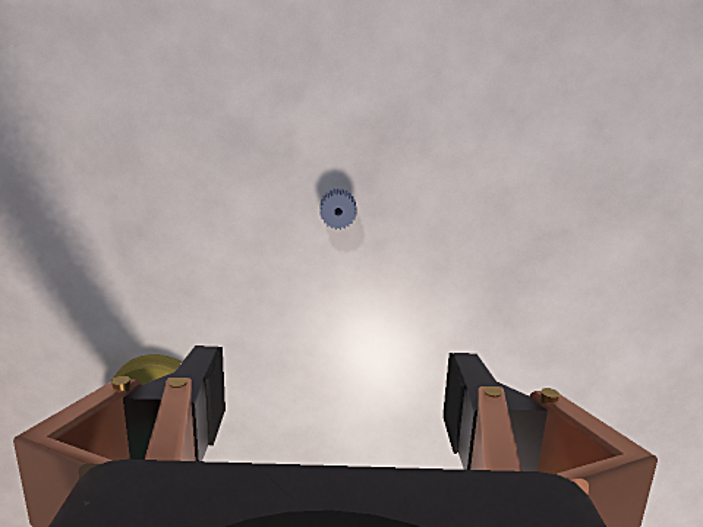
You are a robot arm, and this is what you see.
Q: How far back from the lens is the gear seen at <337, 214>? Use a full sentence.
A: Measured from the camera, the gear seen at <337, 214> is 0.454 m away.
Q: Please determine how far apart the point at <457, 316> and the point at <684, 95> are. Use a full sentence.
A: The estimated distance from the point at <684, 95> to the point at <457, 316> is 0.251 m.
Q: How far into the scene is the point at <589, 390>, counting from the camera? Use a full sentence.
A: The range from the camera to the point at <589, 390> is 0.537 m.
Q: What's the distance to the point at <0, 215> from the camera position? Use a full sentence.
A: The point at <0, 215> sits 0.461 m from the camera.
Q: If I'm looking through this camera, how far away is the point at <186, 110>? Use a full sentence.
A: The point at <186, 110> has a depth from the camera of 0.440 m.
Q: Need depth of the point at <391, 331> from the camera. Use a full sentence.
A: The range from the camera to the point at <391, 331> is 0.510 m.
